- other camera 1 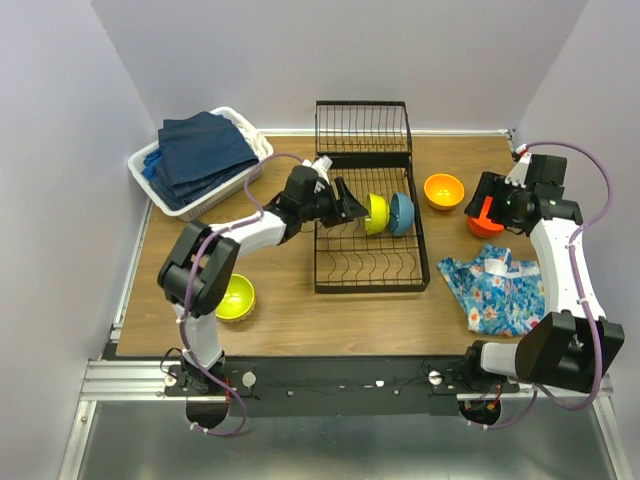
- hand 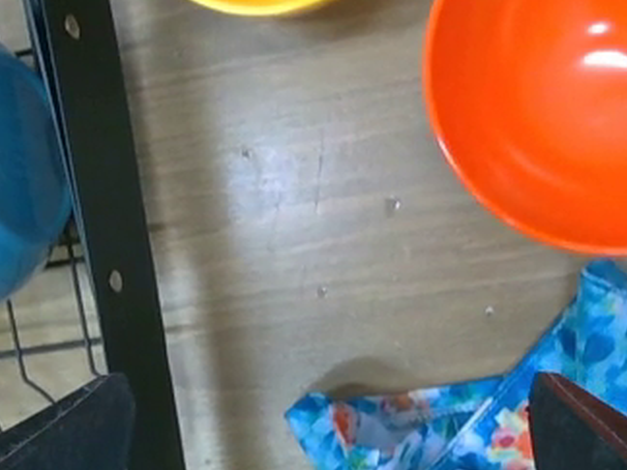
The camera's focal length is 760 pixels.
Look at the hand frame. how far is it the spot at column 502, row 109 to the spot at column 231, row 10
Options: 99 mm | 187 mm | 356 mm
99 mm
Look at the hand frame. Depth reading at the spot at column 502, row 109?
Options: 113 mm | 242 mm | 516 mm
242 mm
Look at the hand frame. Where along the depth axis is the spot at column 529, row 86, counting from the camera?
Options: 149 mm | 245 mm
245 mm
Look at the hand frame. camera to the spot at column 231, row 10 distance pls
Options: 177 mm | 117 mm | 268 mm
268 mm
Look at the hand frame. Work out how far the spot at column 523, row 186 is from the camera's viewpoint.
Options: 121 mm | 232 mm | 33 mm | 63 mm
232 mm
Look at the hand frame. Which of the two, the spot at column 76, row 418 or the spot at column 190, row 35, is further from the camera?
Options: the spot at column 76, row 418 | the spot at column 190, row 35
the spot at column 190, row 35
